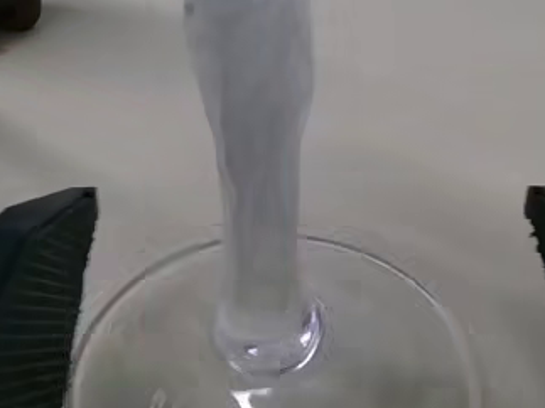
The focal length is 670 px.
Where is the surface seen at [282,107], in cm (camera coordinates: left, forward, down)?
(-0.1, 7.8, -1.2)

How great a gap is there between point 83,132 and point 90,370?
10.1 centimetres

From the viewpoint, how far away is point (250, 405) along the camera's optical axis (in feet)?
0.399

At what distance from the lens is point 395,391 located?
0.405 feet

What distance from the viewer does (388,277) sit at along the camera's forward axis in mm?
143

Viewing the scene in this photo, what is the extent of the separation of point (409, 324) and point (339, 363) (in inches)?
0.66

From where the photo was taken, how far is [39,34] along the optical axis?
281 mm

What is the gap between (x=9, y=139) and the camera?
0.210 metres

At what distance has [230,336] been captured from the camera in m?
0.127

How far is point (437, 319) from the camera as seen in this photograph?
0.443 ft

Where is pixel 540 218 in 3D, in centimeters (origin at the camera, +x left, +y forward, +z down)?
(-3.9, 9.9, 0.2)

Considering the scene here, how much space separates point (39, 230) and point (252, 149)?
0.092 ft

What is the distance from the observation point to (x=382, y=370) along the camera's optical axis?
0.416 feet

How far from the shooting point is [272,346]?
127 millimetres

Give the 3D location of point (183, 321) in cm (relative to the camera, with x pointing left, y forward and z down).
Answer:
(1.8, 13.8, 2.4)
